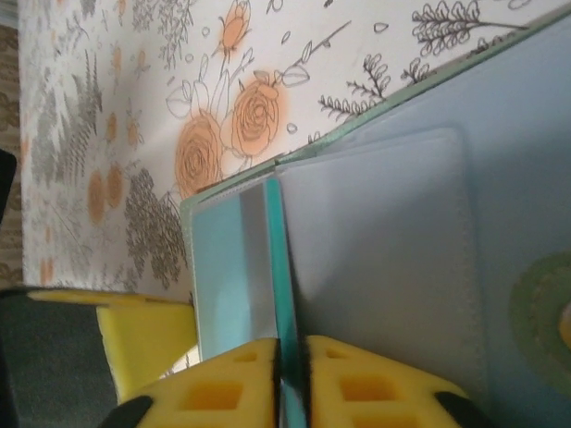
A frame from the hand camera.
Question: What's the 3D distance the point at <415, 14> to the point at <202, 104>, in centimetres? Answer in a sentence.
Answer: As the crow flies, the point at <415, 14> to the point at <202, 104> is 9.6 centimetres.

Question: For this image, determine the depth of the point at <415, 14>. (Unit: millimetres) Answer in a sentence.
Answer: The point at <415, 14> lies at roughly 84 millimetres from the camera.

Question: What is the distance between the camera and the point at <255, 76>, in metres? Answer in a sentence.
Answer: From the lens, the point at <255, 76> is about 0.127 metres away.

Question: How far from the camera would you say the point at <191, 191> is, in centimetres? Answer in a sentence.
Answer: The point at <191, 191> sits 16.0 centimetres from the camera.

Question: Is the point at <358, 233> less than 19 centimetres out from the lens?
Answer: yes

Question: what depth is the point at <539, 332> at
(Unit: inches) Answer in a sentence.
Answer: From the lens, the point at <539, 332> is about 2.6 inches away.

